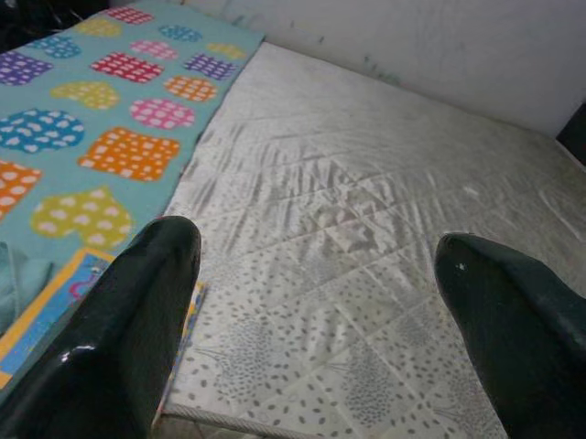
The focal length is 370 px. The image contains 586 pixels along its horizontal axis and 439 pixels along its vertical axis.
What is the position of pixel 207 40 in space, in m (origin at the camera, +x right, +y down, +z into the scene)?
(-0.277, -0.580, 1.174)

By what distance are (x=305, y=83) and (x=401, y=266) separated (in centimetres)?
75.3

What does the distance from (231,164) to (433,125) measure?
798 mm

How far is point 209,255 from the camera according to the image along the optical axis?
1.799ft

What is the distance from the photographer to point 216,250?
1.835 feet

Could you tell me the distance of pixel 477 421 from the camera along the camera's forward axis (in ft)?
1.54

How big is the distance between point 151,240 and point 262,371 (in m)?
0.40

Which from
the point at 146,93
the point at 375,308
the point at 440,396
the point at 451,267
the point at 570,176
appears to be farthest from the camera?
the point at 570,176

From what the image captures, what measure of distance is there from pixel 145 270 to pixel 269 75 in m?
1.16

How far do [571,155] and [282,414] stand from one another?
1.53 meters

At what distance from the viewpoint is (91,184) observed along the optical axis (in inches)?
22.87

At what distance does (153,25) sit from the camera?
1134 mm

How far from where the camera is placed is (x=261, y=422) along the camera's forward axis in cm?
39.9

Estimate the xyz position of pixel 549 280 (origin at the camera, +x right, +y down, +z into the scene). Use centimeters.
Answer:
(4.8, 1.1, 7.0)

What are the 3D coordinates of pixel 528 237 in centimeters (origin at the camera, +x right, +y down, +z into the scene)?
(54.3, 3.3, 85.9)

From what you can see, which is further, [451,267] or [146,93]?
[146,93]

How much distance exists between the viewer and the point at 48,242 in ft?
1.58

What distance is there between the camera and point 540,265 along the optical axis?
2.97 inches

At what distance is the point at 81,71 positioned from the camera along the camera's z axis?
82.1 centimetres

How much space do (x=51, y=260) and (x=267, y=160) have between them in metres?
0.44

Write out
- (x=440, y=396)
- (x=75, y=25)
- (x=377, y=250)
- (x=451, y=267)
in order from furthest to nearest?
(x=75, y=25) > (x=377, y=250) > (x=440, y=396) > (x=451, y=267)

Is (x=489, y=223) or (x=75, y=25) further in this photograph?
(x=75, y=25)

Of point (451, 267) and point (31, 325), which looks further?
point (31, 325)
